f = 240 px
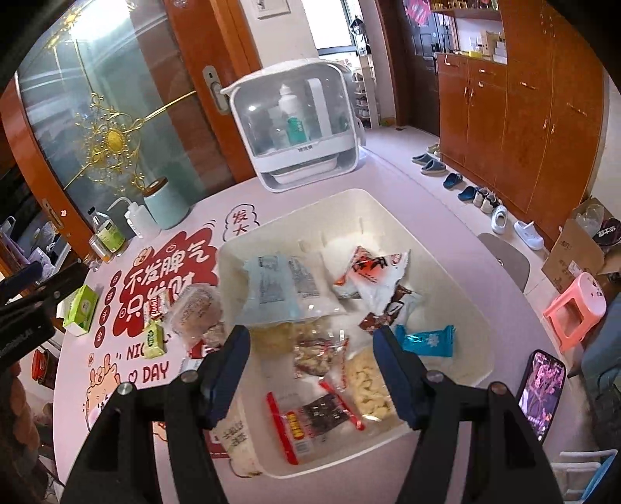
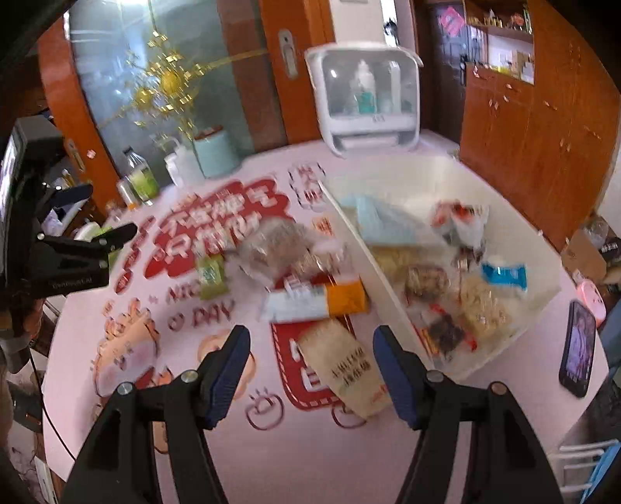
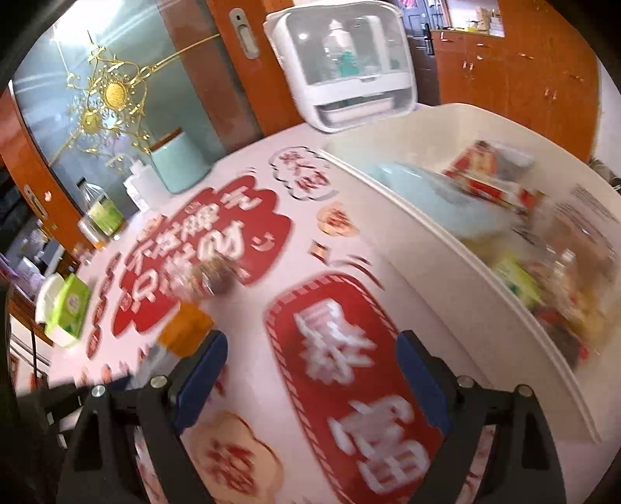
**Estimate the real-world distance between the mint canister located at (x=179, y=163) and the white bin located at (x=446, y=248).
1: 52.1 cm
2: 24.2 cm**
1: 52.1 cm

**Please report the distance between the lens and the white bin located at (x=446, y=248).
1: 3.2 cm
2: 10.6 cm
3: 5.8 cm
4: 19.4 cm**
2: 10.6 cm

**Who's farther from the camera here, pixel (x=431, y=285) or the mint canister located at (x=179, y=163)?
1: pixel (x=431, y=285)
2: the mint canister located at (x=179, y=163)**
2: the mint canister located at (x=179, y=163)

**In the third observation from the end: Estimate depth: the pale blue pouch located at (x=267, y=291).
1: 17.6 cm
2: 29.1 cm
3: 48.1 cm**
2: 29.1 cm

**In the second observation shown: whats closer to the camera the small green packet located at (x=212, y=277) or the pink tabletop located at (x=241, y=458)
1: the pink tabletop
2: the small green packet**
1: the pink tabletop

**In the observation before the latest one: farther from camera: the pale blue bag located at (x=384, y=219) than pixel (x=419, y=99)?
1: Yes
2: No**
2: No

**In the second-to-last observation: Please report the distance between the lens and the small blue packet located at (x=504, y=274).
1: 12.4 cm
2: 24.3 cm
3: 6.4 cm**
2: 24.3 cm

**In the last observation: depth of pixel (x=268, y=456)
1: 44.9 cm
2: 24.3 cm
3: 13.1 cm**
3: 13.1 cm

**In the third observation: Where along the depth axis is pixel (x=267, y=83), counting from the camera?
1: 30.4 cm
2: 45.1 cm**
2: 45.1 cm

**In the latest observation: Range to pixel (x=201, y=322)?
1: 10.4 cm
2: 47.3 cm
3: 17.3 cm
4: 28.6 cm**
3: 17.3 cm

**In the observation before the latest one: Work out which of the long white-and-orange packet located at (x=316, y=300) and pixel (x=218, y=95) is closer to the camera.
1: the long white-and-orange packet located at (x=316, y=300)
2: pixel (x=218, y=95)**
1: the long white-and-orange packet located at (x=316, y=300)

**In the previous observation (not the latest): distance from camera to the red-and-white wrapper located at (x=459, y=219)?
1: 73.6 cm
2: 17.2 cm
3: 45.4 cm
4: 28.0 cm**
4: 28.0 cm

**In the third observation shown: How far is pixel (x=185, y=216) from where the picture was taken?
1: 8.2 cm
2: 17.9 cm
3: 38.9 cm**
3: 38.9 cm

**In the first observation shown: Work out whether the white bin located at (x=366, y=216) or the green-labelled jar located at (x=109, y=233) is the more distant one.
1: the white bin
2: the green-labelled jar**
2: the green-labelled jar

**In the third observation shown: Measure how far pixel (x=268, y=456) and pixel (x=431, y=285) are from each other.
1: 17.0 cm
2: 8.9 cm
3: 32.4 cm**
1: 17.0 cm

